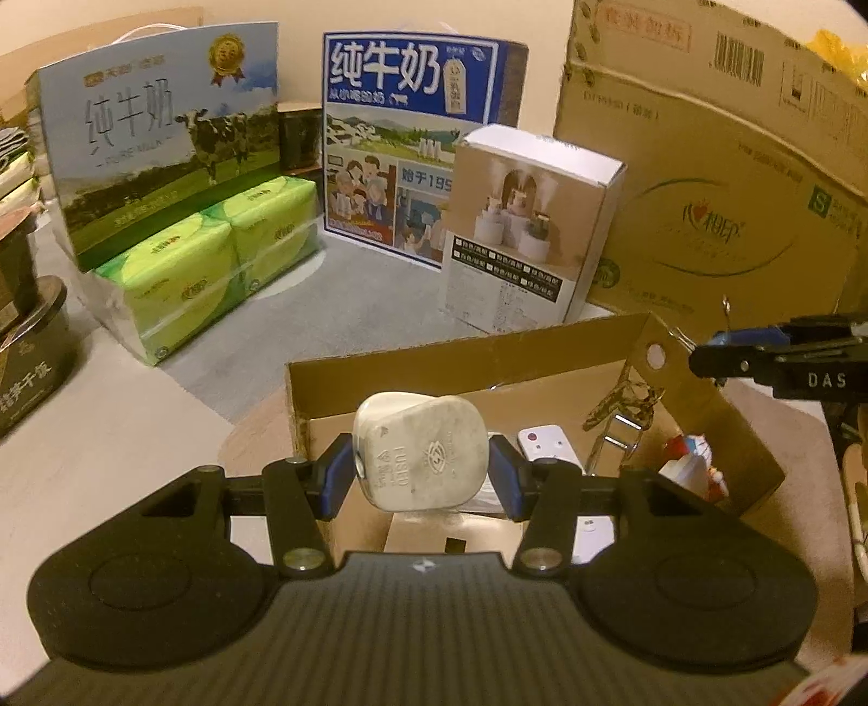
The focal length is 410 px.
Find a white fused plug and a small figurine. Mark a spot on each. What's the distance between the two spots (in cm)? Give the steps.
White fused plug: at (421, 454), depth ≈ 13.9 cm
Small figurine: at (692, 462), depth ≈ 22.7 cm
Gap across the image ≈ 19.2 cm
Depth gap = 22.7 - 13.9 = 8.8 cm
Total distance = √(gap across the image² + depth gap²) = √(19.2² + 8.8²) = 21.1 cm
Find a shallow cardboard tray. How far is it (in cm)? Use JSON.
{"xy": [391, 364], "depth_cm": 29.0}
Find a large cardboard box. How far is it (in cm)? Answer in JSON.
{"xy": [716, 207], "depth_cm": 32.4}
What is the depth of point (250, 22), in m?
0.296
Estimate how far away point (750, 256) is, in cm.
32.9
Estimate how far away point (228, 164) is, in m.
0.375
